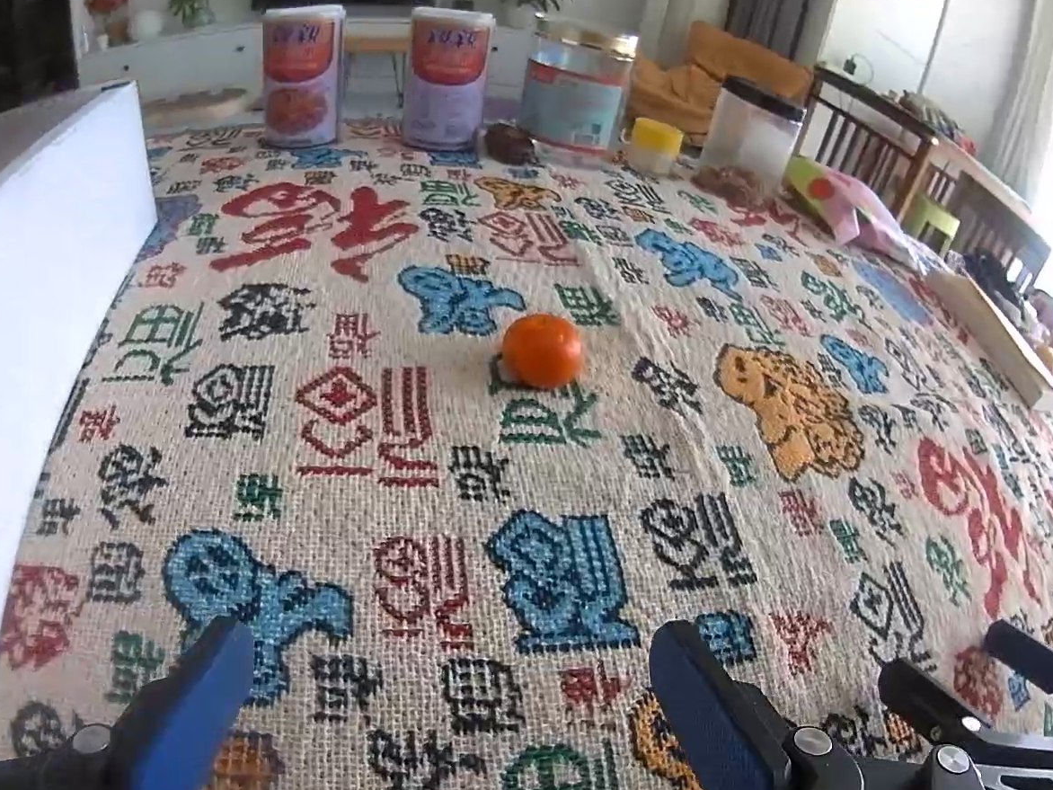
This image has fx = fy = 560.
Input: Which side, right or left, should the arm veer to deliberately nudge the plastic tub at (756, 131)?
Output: right
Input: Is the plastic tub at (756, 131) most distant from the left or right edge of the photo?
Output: left
